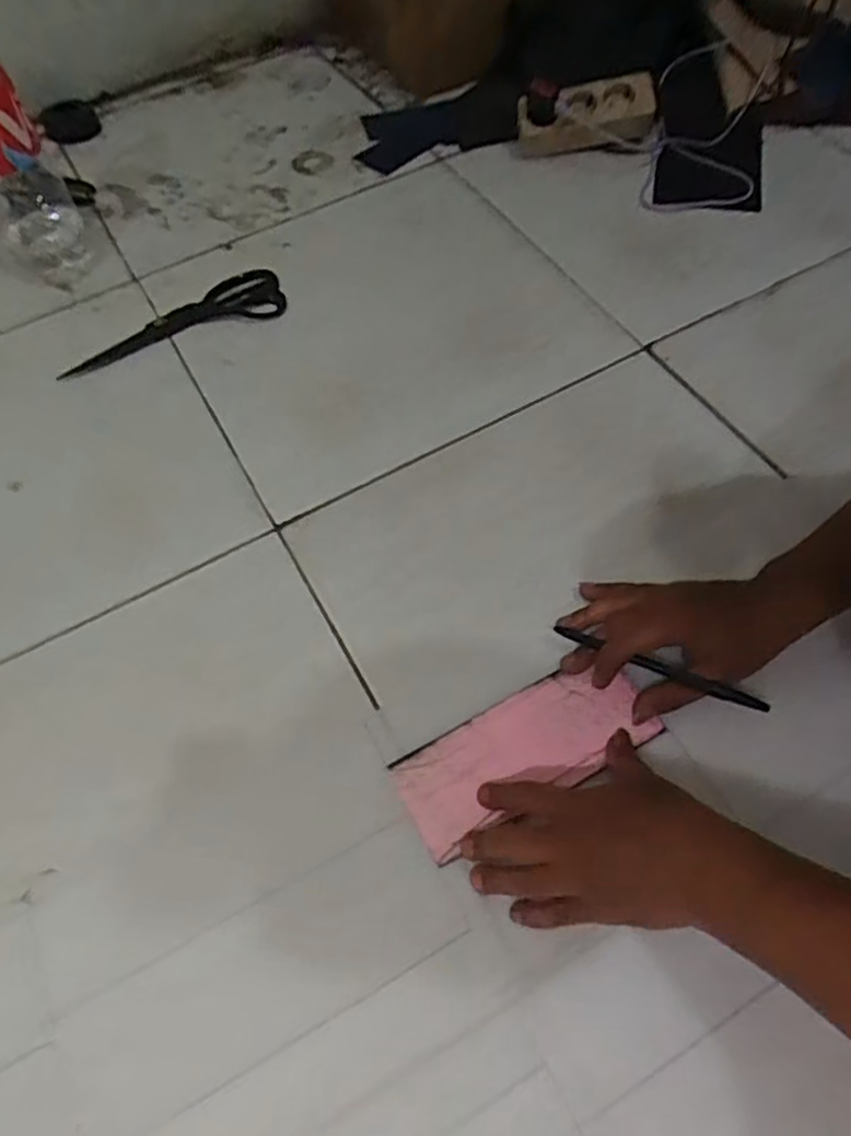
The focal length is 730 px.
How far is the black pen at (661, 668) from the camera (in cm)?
52.0
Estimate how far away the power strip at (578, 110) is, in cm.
90.3
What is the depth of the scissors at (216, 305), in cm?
77.2
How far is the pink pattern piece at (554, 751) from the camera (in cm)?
52.1
